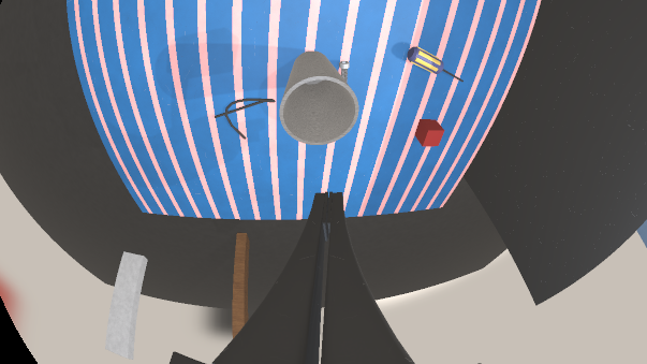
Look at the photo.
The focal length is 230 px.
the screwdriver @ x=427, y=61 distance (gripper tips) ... 23.3cm.
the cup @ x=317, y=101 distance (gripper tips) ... 15.9cm.
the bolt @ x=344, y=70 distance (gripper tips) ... 19.7cm.
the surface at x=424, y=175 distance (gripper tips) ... 37.1cm.
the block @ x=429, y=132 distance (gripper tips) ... 25.9cm.
